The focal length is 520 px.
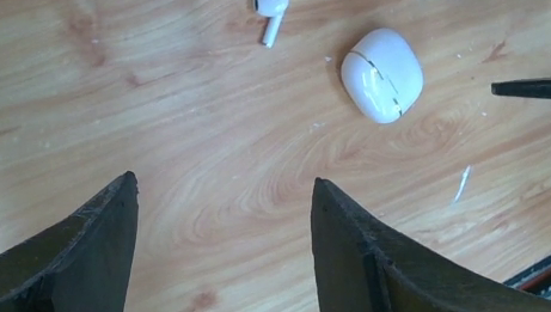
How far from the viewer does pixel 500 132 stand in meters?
0.404

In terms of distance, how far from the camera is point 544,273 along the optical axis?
49.3cm

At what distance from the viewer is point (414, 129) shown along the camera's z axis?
35.8 cm

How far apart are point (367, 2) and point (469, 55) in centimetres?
9.7

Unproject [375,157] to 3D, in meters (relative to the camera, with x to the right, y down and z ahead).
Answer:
(0.065, 0.000, 0.348)

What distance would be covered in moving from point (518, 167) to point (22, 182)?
364 mm

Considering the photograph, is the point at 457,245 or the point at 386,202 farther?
the point at 457,245

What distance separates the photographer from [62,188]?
251mm

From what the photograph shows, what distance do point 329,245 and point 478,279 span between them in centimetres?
4.2

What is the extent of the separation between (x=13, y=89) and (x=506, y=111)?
0.339m

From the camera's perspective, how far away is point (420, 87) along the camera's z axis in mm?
321

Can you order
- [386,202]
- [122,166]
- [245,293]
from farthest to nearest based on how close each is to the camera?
1. [386,202]
2. [245,293]
3. [122,166]

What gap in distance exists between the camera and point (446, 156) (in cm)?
38.2

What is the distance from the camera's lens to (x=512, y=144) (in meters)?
0.414

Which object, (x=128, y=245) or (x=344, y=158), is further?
(x=344, y=158)

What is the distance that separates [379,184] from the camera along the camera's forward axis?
0.357m

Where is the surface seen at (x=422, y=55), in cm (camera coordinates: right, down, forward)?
(9.5, -6.6, 34.2)

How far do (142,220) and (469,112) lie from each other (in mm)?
242

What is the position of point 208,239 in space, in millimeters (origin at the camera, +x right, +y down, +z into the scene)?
(-40, 49, 302)

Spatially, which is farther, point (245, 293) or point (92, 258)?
point (245, 293)

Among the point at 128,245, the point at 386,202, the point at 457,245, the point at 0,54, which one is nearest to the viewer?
the point at 128,245

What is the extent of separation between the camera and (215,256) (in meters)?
0.309

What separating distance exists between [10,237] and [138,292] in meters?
0.078
